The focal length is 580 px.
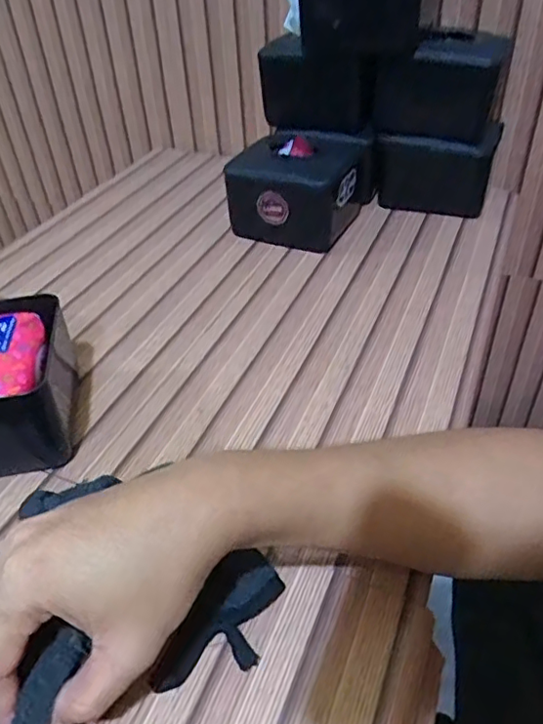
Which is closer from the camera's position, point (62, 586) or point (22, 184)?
point (62, 586)

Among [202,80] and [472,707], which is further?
[202,80]

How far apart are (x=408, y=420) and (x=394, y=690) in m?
0.192

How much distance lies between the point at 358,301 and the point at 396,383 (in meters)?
0.122

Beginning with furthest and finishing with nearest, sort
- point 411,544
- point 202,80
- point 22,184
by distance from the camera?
point 22,184, point 202,80, point 411,544

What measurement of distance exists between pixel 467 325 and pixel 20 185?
3.041 ft

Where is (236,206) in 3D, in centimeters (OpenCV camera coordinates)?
(-3.9, -17.5, 64.8)

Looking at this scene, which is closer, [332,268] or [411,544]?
[411,544]

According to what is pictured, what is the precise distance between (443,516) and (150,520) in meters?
0.152

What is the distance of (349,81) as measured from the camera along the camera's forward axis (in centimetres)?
64.8

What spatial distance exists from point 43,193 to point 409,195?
2.402 feet

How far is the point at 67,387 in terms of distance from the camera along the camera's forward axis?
0.475 meters

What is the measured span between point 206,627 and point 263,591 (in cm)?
3.6

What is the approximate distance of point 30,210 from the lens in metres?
1.131

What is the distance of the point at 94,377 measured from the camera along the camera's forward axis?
49.1 cm

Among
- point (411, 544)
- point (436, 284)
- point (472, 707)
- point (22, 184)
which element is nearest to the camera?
point (411, 544)

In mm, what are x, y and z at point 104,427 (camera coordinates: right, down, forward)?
(-130, 51, 448)

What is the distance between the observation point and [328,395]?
464mm

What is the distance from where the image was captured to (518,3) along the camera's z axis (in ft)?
2.137

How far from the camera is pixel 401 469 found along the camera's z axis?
0.310m

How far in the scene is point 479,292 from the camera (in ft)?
1.850

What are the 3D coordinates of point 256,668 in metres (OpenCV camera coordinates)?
(-0.008, 0.161, 0.303)

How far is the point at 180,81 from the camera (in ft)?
2.773
